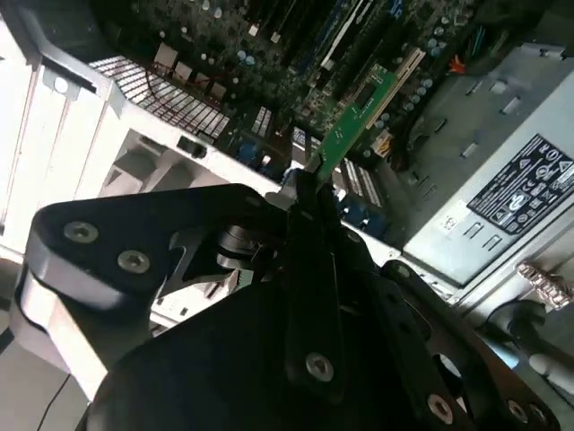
> Tell me if point (128,167) is nearer to the camera than 21cm.
Nope
> Based on this photo, what's the distance between point (309,27) and point (497,24)? Give it in centimeters.
15.5cm
> What's the distance from my viewpoint to point (280,86)? Give it in centimeters.
36.1cm
> Can you tell how far point (82,113) is from the camera? Give it in centimeters.
40.1cm
> Which is the far one, point (362,30) or point (497,24)?
Point (362,30)
